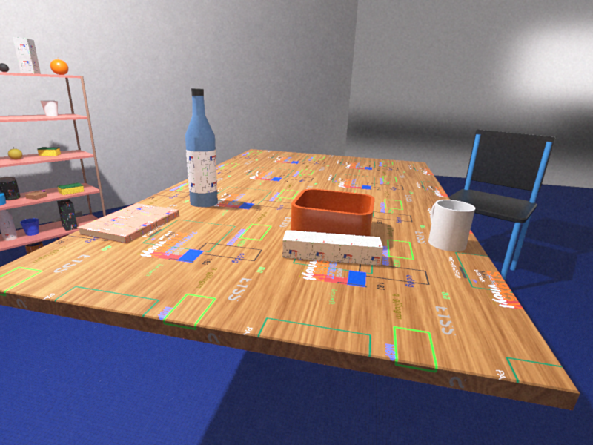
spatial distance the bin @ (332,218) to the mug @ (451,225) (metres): 0.247
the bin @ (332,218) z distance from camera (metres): 0.751
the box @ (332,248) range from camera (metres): 0.677
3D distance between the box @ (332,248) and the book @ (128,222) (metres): 0.464
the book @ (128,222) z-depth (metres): 0.793
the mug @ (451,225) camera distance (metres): 0.736
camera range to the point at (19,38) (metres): 1.739
